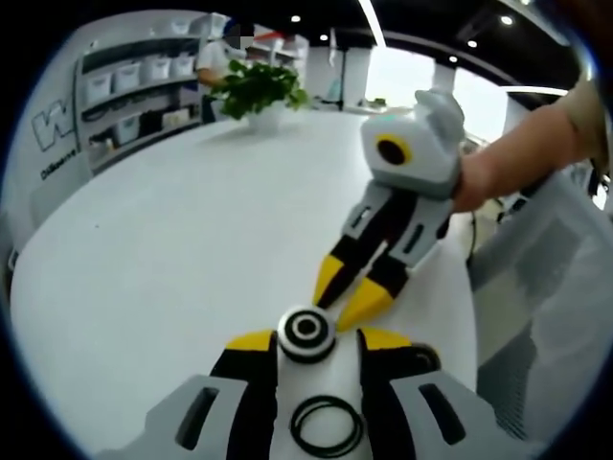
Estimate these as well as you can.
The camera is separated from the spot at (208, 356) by 4.8 in.
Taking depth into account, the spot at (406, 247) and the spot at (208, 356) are 6.7 in apart.
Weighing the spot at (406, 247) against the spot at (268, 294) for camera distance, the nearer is the spot at (406, 247).
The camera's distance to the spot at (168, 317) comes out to 5.5 in.
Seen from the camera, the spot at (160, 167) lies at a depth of 16.8 in.
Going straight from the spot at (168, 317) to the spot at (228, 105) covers 27.9 in.
